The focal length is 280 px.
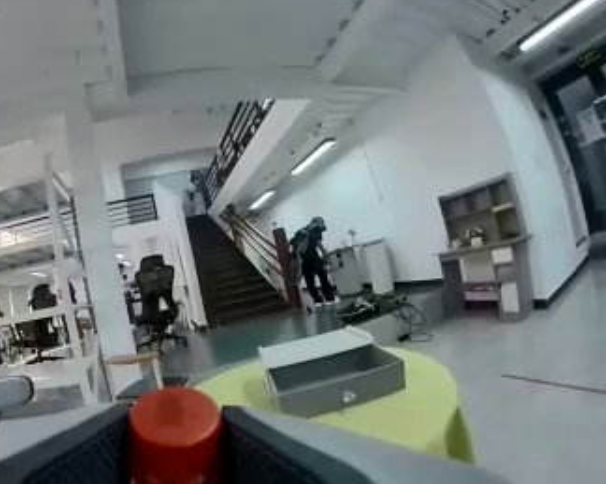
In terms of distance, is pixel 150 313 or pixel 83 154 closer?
pixel 83 154

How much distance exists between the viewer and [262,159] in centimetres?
447.0

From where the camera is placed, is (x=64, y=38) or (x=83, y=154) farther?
(x=83, y=154)

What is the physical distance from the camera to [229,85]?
246.7 cm

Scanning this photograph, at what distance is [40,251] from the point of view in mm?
1257

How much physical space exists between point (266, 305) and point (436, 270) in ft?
7.937

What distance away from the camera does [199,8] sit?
5.517ft

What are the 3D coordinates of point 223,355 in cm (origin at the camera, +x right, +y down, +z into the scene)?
(-66.0, 102.7, 235.9)

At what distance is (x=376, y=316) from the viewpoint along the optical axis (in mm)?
2897

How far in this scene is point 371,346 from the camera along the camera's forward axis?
62.8 cm

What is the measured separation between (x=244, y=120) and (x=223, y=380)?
5.101 m

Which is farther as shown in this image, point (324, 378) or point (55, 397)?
point (55, 397)

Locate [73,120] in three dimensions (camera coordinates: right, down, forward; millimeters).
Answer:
(-1752, -1083, 1719)

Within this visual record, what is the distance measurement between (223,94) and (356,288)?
3.377m

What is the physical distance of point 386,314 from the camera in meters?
2.912

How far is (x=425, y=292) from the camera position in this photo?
11.156ft

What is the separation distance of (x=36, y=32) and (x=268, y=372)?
2.390 m

